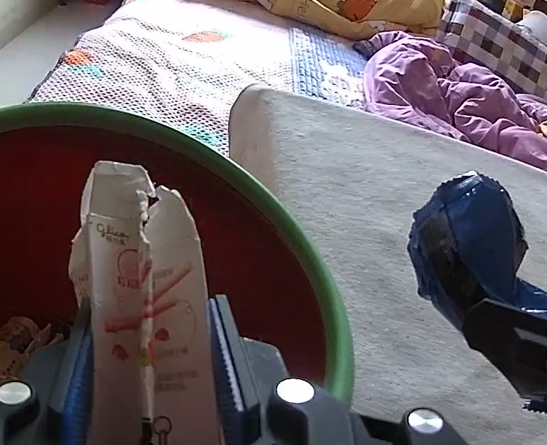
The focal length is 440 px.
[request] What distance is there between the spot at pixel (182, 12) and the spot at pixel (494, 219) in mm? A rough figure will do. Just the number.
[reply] 1408
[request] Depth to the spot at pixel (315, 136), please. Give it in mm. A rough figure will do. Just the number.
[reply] 393
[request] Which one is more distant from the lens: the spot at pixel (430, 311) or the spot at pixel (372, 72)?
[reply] spot at pixel (372, 72)
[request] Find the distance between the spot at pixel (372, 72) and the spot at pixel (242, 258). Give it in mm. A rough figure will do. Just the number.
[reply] 1180
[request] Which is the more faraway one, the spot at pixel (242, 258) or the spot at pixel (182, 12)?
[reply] spot at pixel (182, 12)
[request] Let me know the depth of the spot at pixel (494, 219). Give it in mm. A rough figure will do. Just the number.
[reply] 164
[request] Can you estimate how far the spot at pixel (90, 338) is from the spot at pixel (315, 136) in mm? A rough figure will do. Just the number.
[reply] 325
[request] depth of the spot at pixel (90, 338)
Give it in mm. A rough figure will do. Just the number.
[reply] 97
